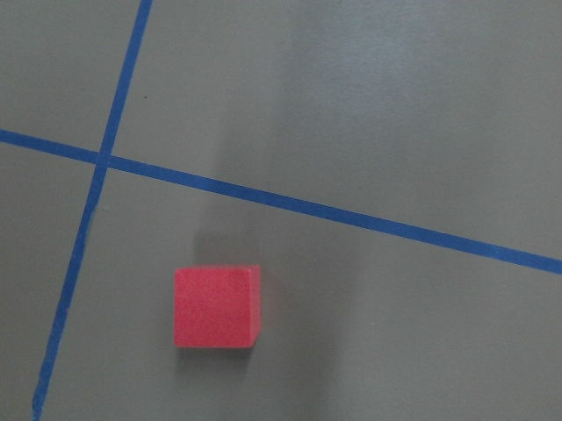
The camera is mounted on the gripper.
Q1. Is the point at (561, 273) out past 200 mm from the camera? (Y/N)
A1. Y

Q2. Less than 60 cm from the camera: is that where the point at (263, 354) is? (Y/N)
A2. Y

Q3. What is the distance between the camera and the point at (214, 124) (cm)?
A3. Somewhere near 33 cm.

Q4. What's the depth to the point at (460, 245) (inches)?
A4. Its depth is about 12 in.

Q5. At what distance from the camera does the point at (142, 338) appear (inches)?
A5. Depth: 13 in.

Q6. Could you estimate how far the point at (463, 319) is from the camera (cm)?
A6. Approximately 30 cm.

